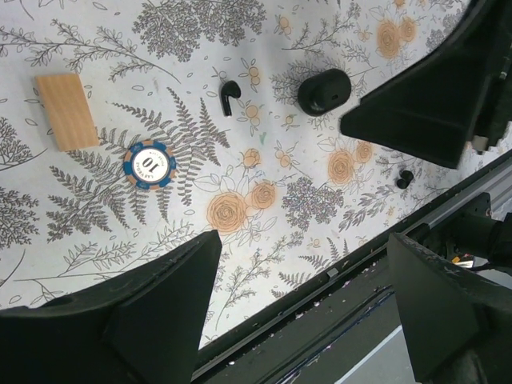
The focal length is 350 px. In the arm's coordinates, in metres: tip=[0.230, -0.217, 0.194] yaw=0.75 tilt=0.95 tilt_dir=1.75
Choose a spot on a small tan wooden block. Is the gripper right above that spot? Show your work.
Small tan wooden block: pixel (62, 91)
Where the gripper would land: (175, 197)
Gap right in the image ≈ -0.076 m
Gap up in the image ≈ 0.079 m
Image right, in the arm's axes = (cos(yaw), sin(yaw)) = (cos(0.75), sin(0.75)) = (0.732, 0.682)
Image up, in the arm's axes = (-sin(yaw), cos(yaw)) = (-0.682, 0.732)
Move = gap right × image right + gap up × image up = -0.076 × (0.732, 0.682) + 0.079 × (-0.682, 0.732) = (-0.110, 0.006) m
Target = tip + move = (0.230, -0.217) + (-0.110, 0.006) = (0.120, -0.211) m
Distance to move = √((-0.110)² + 0.006²) = 0.110 m
Lined up (within 0.02 m)? 0.110 ≥ 0.02, so no
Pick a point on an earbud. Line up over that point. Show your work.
Earbud: pixel (231, 91)
Where the gripper would land: (175, 197)
Gap right in the image ≈ 0.049 m
Gap up in the image ≈ 0.092 m
Image right, in the arm's axes = (cos(yaw), sin(yaw)) = (cos(0.75), sin(0.75)) = (0.732, 0.682)
Image up, in the arm's axes = (-sin(yaw), cos(yaw)) = (-0.682, 0.732)
Move = gap right × image right + gap up × image up = 0.049 × (0.732, 0.682) + 0.092 × (-0.682, 0.732) = (-0.027, 0.101) m
Target = tip + move = (0.230, -0.217) + (-0.027, 0.101) = (0.203, -0.116) m
Distance to move = √((-0.027)² + 0.101²) = 0.105 m
Lined up already (within 0.02 m)? 0.105 ≥ 0.02, so no
